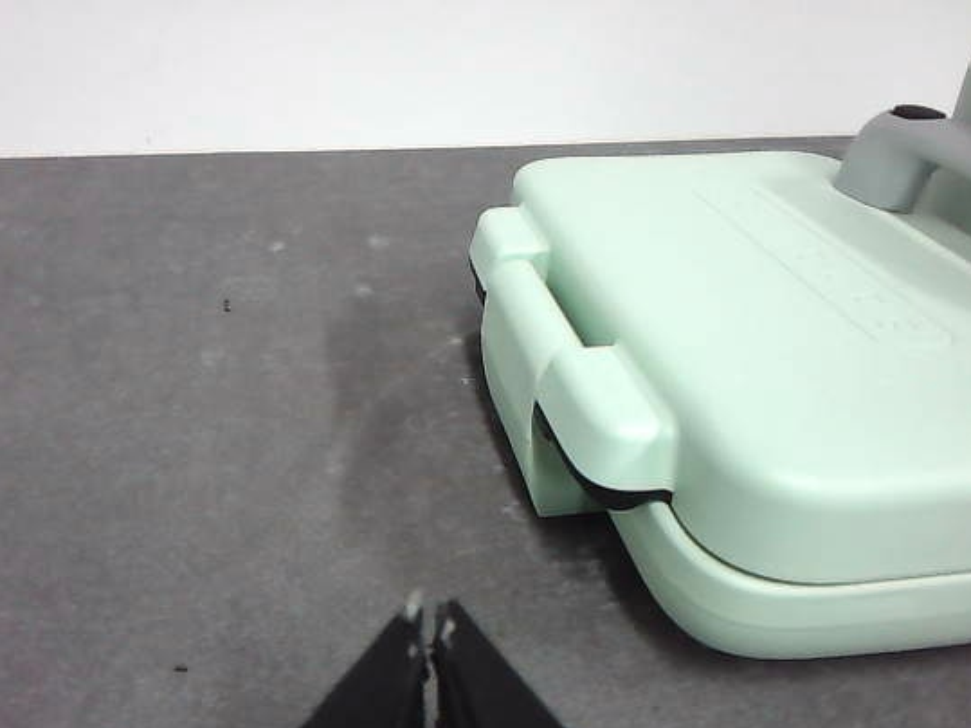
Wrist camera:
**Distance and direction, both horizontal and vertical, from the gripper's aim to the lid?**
Right by 11.3 centimetres, up by 1.1 centimetres.

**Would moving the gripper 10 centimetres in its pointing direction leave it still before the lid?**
Yes.

